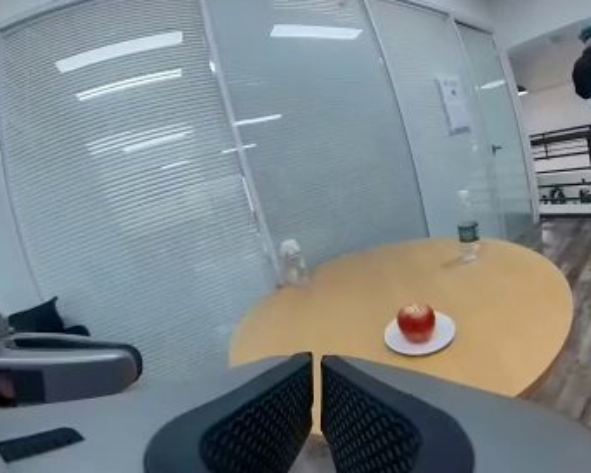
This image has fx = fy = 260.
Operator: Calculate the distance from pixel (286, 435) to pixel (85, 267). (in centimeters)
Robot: ~123.7 centimeters
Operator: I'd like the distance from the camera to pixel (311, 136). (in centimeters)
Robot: About 130.0 centimeters from the camera.
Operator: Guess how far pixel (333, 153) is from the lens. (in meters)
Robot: Its depth is about 1.351 meters.
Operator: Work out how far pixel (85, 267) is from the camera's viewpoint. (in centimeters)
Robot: Somewhere near 95.4 centimeters.
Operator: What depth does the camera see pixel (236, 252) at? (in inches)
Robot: I'd estimate 47.1 inches.
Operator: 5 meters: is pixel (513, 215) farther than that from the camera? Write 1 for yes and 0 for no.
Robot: 0
